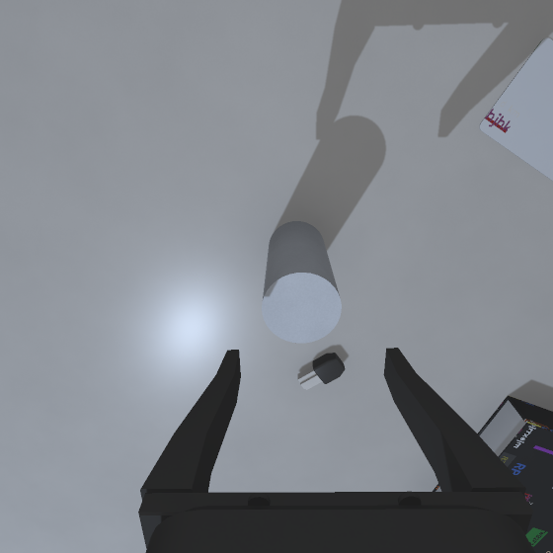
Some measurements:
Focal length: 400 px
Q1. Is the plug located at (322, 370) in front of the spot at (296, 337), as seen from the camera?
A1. no

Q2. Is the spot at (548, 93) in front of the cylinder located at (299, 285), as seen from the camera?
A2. no

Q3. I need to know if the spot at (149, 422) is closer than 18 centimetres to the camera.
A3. no

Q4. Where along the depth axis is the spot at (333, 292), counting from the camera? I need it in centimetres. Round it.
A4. 18 centimetres

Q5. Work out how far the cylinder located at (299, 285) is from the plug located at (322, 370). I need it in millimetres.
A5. 127 millimetres

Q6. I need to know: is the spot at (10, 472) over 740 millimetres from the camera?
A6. no

